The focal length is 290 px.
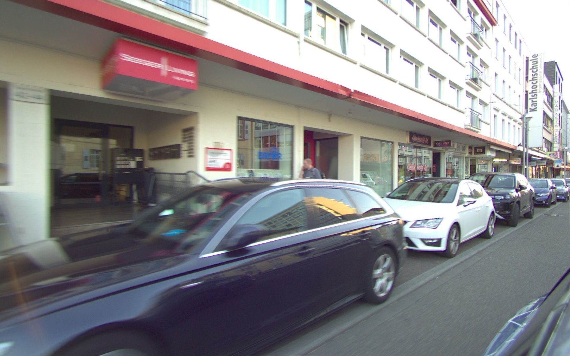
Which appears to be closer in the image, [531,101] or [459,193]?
[459,193]

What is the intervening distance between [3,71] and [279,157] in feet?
18.9

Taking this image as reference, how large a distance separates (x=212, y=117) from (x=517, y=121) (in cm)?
3321

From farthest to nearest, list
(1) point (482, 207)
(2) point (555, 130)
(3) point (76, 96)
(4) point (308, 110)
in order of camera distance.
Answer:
(2) point (555, 130) → (4) point (308, 110) → (1) point (482, 207) → (3) point (76, 96)

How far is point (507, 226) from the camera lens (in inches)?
336

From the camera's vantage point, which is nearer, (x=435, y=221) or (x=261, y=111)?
(x=435, y=221)

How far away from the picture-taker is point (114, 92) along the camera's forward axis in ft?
17.6

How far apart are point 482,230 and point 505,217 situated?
309cm

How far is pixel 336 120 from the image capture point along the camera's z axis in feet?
32.2

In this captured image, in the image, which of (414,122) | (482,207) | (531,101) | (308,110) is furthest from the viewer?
(531,101)

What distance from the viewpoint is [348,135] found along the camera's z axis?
1071 centimetres

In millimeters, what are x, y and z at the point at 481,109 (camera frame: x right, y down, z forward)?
(15778, -4912, 23199)

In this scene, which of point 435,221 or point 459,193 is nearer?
point 435,221

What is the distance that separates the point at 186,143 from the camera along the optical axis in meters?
7.00

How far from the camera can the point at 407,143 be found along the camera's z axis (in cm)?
1336

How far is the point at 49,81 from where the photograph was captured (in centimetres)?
475

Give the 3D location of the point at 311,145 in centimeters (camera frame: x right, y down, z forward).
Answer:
(122, -113, 1187)

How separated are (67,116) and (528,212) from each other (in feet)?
50.4

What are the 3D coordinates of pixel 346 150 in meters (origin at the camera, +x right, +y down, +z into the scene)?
(2.39, -0.85, 10.78)

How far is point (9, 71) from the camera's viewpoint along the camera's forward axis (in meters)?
4.45

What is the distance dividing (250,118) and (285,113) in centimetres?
120

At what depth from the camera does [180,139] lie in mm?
7241

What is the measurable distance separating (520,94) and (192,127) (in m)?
35.3
